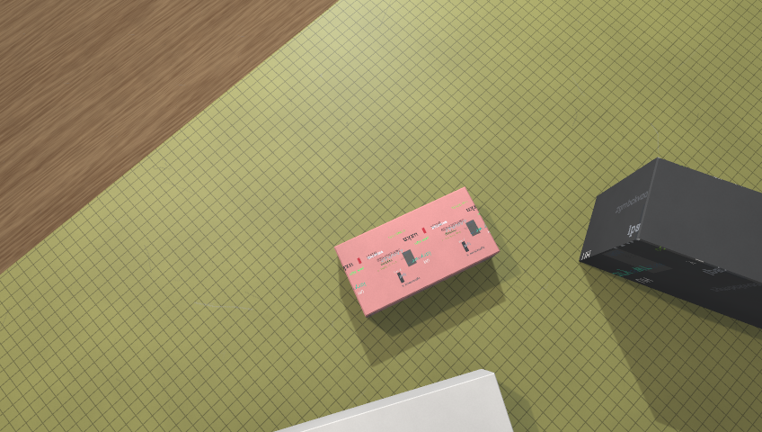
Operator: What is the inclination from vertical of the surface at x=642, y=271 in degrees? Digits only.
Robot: 0
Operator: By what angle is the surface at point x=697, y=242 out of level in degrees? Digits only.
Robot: 0
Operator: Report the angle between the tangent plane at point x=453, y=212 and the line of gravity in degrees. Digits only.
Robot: 90
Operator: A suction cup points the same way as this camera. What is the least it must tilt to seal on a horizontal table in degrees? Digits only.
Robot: 15
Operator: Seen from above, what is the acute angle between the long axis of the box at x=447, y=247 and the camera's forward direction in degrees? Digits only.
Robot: 64
